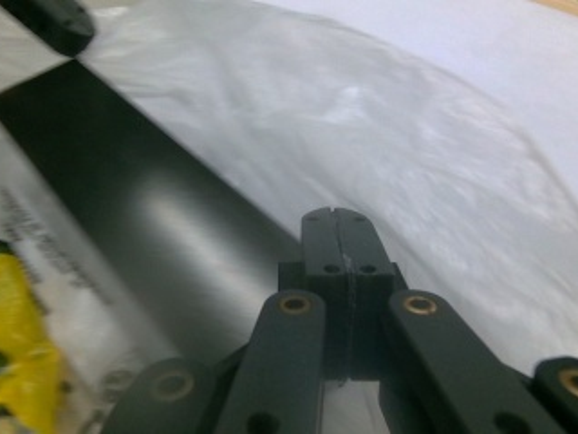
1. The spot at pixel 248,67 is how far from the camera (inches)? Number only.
11.1
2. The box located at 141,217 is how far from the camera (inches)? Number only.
5.1
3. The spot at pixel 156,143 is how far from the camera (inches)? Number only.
6.4
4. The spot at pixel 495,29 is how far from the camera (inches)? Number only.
11.3
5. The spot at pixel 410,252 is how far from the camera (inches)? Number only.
7.2
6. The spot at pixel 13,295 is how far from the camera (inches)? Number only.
6.1
